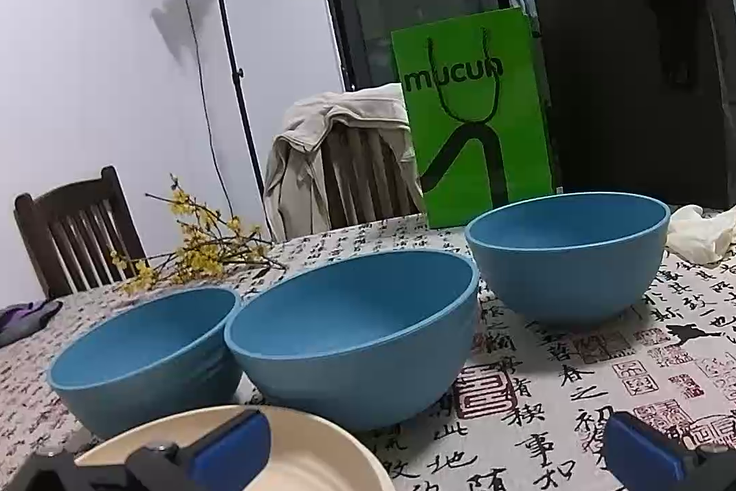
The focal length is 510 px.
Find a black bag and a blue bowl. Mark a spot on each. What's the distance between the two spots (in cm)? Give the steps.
Black bag: pixel (649, 113), depth: about 57.8 cm
Blue bowl: pixel (301, 339), depth: about 34.0 cm
Gap in the image plane: about 44.3 cm
Depth gap = 57.8 - 34.0 = 23.8 cm
Distance = sqrt(gap in the image plane^2 + depth gap^2) = sqrt(44.3^2 + 23.8^2) = 50.3 cm
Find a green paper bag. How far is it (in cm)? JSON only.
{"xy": [465, 72], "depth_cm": 60.4}
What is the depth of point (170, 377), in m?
0.255
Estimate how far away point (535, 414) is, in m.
0.276
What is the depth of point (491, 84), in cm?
60.2
